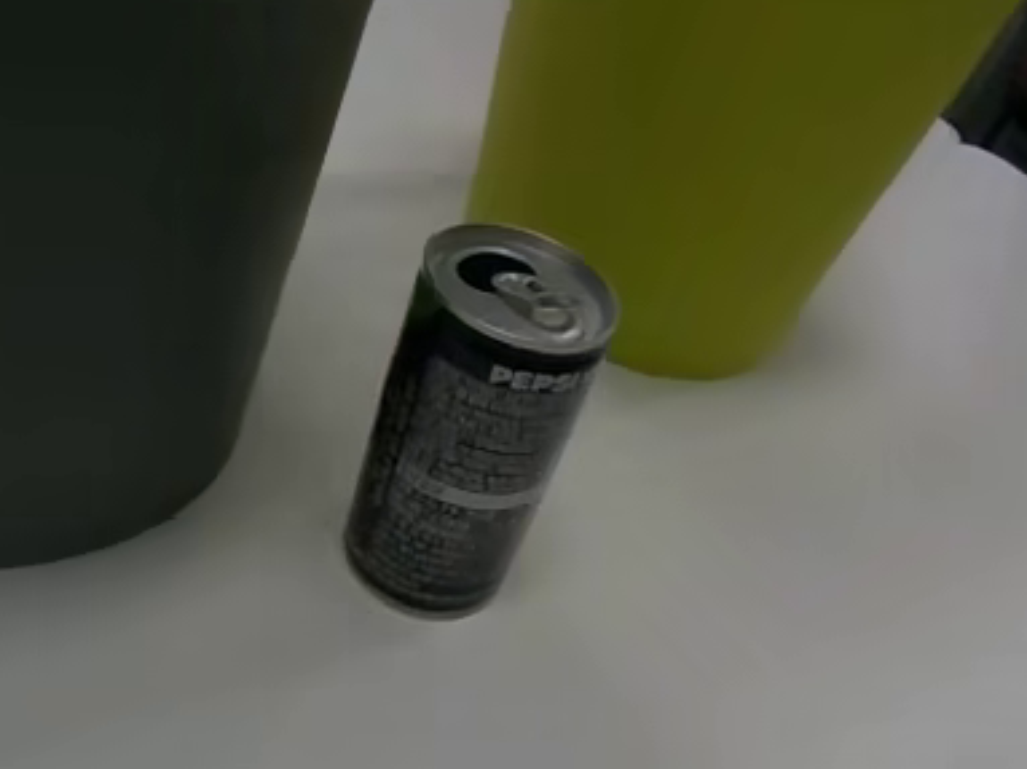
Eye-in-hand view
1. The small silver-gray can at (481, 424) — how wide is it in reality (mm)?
Approx. 50 millimeters
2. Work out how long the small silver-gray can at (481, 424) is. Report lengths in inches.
Approx. 4.5 inches
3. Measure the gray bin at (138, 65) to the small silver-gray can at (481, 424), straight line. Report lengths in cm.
Approx. 11.2 centimeters
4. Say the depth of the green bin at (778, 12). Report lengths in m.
Approx. 0.333 meters
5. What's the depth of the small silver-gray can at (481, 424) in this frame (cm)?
Approx. 26.7 centimeters
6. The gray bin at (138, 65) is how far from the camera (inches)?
Approx. 7.6 inches
